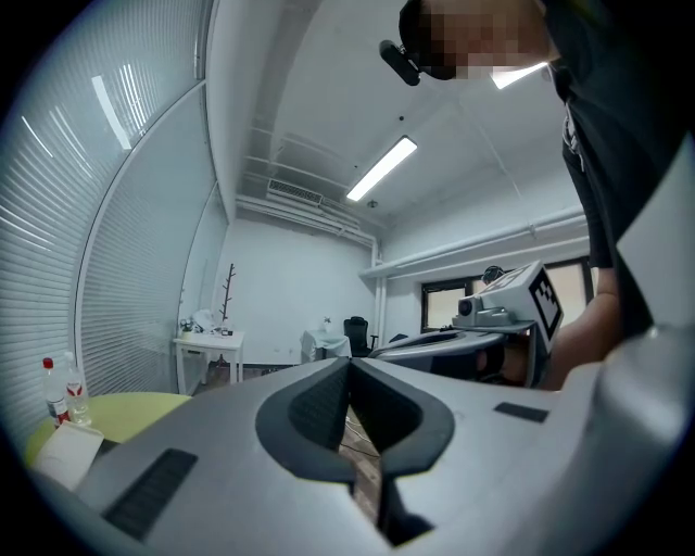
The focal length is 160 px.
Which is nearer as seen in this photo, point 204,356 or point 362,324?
point 204,356

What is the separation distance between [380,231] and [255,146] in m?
2.984

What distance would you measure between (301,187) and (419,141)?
1.869 metres

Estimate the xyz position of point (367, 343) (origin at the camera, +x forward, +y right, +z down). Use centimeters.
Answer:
(339.0, 44.9, 144.5)

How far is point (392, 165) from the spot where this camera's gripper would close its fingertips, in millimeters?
2136

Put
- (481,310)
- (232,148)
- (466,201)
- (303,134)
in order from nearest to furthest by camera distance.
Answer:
(481,310) → (232,148) → (303,134) → (466,201)

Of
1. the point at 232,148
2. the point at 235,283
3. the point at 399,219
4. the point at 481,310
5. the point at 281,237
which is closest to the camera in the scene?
the point at 481,310

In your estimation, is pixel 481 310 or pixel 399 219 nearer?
pixel 481 310

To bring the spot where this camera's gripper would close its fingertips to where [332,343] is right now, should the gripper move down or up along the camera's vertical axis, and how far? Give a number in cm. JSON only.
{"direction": "down", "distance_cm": 108.7}

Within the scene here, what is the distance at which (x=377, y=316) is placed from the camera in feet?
11.342

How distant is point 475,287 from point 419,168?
6.861 feet

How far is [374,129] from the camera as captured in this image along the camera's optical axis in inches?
67.69

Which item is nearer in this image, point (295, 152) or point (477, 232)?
point (477, 232)

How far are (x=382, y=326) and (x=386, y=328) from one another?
0.087m

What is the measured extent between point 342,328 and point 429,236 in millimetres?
2471

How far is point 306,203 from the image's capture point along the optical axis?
8.709 ft

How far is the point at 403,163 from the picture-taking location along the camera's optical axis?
211.5cm

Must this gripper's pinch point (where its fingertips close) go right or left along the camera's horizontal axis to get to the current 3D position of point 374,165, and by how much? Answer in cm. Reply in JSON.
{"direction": "right", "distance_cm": 31.8}

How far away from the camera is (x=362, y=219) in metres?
3.487

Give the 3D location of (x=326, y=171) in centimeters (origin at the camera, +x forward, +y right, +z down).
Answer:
(249.8, -35.2, -182.3)

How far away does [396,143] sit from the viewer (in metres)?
1.382

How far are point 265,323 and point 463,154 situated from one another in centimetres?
412.3

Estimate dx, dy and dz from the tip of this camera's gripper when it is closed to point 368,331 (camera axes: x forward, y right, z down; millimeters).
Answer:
(3478, 485, 1185)

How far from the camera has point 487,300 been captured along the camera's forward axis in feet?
0.441

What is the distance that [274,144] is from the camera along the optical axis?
73.68 inches

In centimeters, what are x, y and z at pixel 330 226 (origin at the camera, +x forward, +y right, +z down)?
(312.5, -32.0, -100.5)

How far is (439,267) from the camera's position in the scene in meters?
2.432
